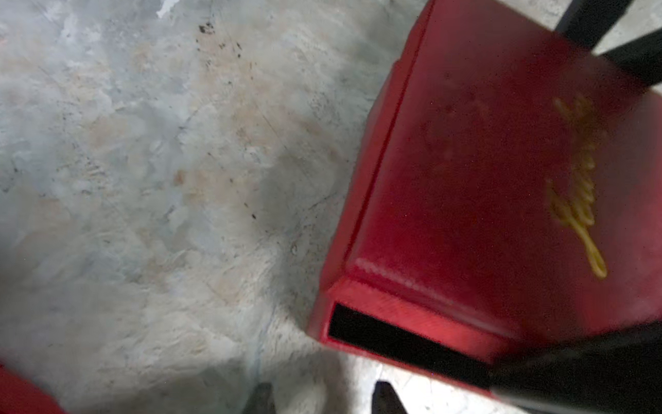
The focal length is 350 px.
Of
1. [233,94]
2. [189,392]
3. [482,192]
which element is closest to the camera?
[482,192]

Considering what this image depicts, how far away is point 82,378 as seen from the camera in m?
0.097

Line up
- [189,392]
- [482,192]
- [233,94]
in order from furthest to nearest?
[233,94]
[189,392]
[482,192]

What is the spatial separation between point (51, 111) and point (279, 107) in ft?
0.251

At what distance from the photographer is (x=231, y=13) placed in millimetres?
136

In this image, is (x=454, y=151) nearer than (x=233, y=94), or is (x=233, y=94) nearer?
(x=454, y=151)

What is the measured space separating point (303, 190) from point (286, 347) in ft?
0.162

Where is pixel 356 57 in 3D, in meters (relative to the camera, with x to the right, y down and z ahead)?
(0.010, -0.058, 0.143)

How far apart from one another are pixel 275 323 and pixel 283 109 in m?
0.072

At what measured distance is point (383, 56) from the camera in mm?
146

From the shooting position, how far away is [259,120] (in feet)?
0.417

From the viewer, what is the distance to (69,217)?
0.106 meters

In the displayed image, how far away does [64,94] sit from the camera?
4.52 inches

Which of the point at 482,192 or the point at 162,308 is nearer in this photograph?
the point at 482,192

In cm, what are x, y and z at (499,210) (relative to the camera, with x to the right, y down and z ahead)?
(3.7, 0.1, 7.8)

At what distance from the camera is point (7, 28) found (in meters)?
0.116

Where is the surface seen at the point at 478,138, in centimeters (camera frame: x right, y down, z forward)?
(3.6, -1.6, 8.5)

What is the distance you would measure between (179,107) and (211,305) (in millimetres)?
66

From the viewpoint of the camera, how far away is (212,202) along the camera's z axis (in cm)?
11.7

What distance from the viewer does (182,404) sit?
3.97 inches

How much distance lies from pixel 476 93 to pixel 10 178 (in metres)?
0.140

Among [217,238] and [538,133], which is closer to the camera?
[538,133]
